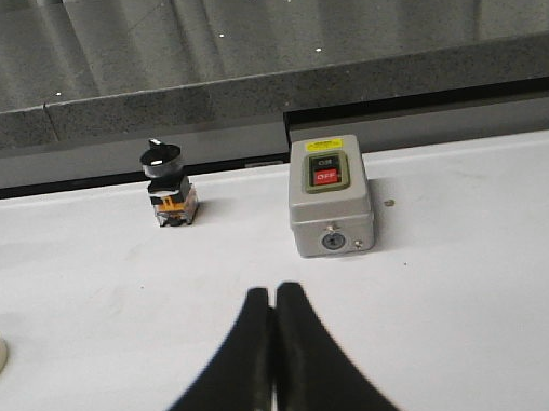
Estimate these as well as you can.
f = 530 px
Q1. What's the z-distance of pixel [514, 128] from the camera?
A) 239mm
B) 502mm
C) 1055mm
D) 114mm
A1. B)

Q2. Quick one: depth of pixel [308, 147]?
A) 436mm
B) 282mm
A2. A)

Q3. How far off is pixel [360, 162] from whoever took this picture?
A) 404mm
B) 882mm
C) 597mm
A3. A)

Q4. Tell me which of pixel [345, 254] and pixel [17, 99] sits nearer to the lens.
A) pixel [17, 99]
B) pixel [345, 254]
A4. B)

